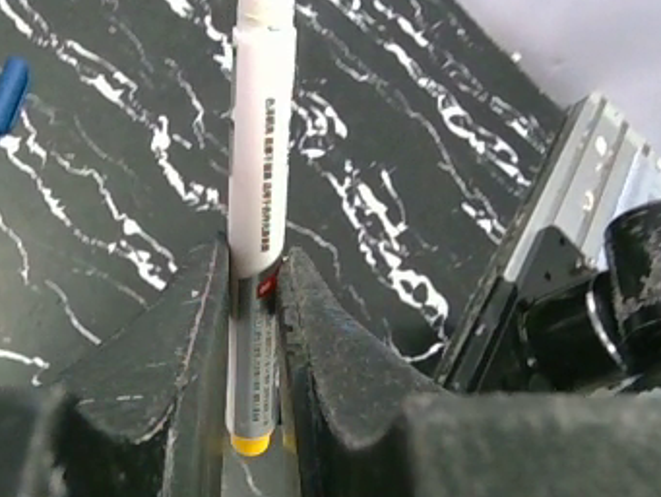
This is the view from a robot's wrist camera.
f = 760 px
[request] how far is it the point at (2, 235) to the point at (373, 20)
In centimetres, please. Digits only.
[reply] 32.7
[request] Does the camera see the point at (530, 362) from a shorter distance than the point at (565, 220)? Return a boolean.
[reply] true
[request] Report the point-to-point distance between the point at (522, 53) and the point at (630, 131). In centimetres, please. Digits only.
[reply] 12.1
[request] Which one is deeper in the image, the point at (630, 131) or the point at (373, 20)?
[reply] point at (630, 131)
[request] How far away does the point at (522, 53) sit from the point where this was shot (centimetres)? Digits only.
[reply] 66.8
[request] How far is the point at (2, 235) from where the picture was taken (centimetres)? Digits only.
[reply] 32.2
